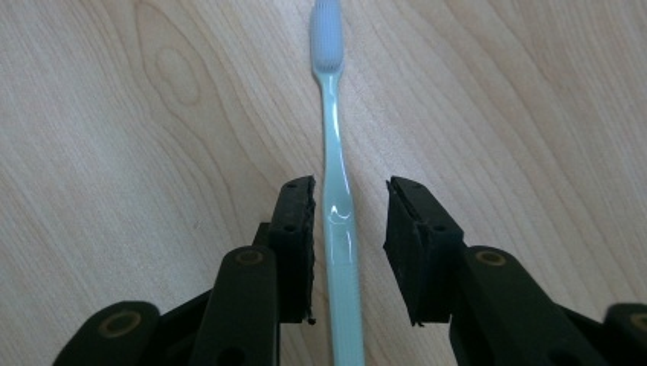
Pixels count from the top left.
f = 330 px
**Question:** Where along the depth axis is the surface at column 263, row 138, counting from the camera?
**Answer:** 5.2 inches

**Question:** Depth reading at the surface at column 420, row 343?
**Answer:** 5.5 inches

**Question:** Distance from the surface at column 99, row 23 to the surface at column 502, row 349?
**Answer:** 6.4 inches

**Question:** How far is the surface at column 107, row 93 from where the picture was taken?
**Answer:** 5.1 inches

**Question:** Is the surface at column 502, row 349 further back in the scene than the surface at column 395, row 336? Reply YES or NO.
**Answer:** NO

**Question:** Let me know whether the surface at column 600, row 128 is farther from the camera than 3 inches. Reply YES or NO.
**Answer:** YES

